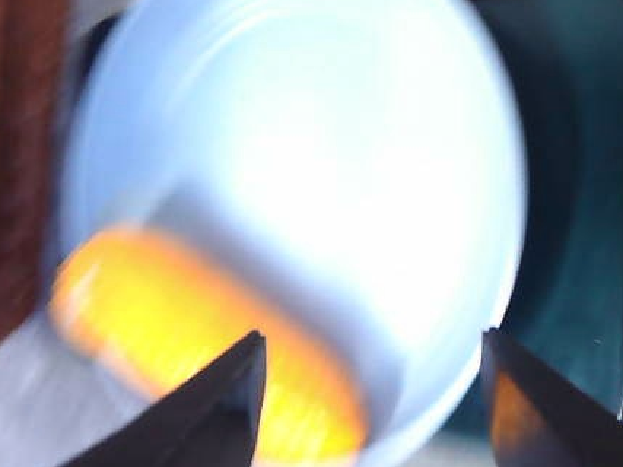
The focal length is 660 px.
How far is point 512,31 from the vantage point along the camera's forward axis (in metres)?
0.204

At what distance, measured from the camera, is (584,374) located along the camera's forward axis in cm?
19.4

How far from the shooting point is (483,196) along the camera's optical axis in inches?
7.89

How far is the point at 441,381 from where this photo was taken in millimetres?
200

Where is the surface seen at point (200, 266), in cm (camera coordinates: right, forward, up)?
(-4.2, 25.6, -1.2)

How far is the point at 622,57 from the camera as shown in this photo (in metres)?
0.184

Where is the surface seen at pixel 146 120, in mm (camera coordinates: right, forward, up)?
(-70, 286, 48)

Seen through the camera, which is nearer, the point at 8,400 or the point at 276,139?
the point at 276,139

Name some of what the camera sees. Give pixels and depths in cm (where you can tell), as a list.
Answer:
- corn (206,356)
- plate (333,107): 24.2 cm

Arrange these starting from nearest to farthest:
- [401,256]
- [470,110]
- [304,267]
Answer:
1. [470,110]
2. [401,256]
3. [304,267]

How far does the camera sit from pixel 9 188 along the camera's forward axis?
1.042 feet

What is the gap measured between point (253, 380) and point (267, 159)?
160 mm

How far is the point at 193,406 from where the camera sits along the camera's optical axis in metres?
0.094

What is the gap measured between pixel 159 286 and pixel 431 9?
0.447ft

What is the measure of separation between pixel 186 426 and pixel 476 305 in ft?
0.415

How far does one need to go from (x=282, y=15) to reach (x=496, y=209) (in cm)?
11.7

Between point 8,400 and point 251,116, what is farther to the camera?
point 8,400

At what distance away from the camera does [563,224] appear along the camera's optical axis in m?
0.197
